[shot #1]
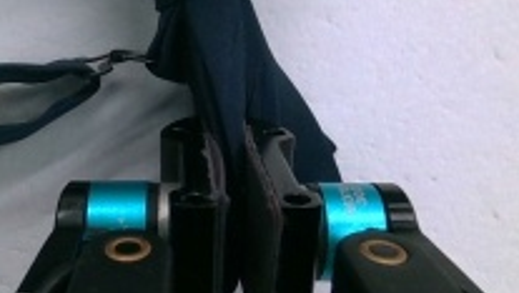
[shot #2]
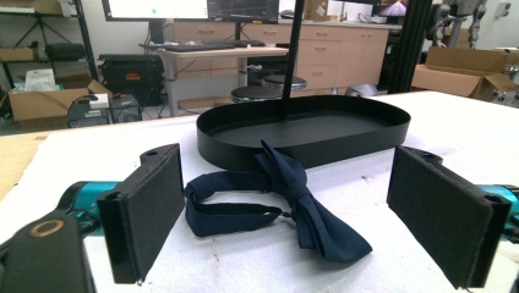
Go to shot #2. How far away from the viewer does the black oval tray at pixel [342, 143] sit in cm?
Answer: 28.7 cm
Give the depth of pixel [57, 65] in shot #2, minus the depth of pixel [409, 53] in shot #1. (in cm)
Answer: 227.3 cm
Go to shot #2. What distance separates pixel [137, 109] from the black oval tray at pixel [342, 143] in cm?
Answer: 151.1 cm
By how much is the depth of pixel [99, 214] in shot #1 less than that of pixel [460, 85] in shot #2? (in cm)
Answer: 166.3 cm
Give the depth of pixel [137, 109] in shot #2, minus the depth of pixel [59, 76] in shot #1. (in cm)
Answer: 143.5 cm
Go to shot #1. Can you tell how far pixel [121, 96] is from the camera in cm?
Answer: 11.9 cm
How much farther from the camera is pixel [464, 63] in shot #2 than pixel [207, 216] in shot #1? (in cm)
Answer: 188.2 cm
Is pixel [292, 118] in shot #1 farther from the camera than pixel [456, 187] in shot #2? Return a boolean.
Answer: true
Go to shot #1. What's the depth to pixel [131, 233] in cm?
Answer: 7.3 cm
